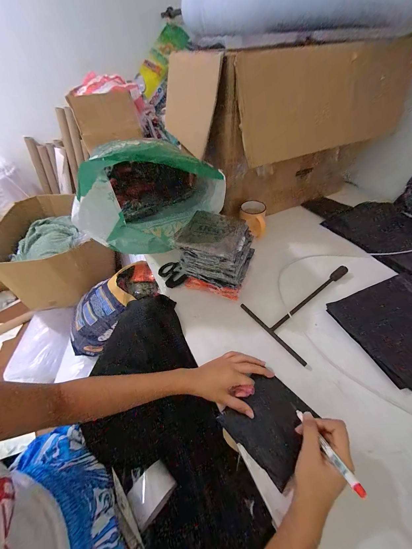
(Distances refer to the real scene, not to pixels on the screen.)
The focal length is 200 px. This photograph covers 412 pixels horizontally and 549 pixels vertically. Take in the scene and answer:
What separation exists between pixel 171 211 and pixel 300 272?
443mm

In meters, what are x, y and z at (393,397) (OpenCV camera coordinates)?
(0.331, 0.217, 0.358)

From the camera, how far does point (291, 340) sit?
0.440 metres

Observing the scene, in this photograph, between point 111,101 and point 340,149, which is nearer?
point 340,149

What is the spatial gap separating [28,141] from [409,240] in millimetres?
2351

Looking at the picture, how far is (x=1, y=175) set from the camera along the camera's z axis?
1350mm

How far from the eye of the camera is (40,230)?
1243 mm

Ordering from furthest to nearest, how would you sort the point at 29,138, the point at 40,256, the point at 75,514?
the point at 29,138, the point at 40,256, the point at 75,514

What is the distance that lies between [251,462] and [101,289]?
2.822 ft

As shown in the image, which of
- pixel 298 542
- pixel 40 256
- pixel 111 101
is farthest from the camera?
pixel 40 256

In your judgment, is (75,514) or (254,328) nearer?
(75,514)

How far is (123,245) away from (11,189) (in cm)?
155.5

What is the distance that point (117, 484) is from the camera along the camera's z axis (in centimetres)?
33.6

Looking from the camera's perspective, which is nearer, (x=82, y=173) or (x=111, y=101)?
(x=82, y=173)

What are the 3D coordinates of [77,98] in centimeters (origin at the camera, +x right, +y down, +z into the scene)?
(-55.7, -76.1, 87.7)

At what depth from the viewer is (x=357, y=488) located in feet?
0.745

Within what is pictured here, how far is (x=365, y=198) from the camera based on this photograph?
827 mm

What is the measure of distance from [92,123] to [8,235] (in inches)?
34.08

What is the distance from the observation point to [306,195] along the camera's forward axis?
2.479 ft

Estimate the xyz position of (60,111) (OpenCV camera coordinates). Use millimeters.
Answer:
(-1008, -1137, 1411)

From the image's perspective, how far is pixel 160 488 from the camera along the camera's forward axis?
337mm

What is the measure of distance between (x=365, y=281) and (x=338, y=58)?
1.723 ft

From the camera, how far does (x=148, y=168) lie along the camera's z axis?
26.25 inches
